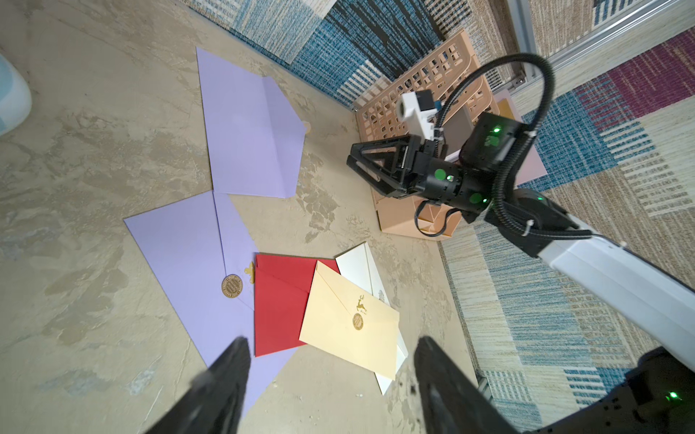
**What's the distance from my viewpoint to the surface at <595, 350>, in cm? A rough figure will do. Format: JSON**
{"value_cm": 56}

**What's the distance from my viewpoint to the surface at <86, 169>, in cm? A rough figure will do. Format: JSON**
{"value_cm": 22}

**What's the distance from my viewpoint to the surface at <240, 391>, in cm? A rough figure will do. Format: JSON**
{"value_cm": 8}

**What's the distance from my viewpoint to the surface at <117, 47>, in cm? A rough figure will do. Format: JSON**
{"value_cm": 28}

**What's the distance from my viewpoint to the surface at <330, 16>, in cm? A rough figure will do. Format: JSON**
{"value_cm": 45}

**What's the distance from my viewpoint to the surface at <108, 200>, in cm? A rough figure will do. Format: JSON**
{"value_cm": 23}

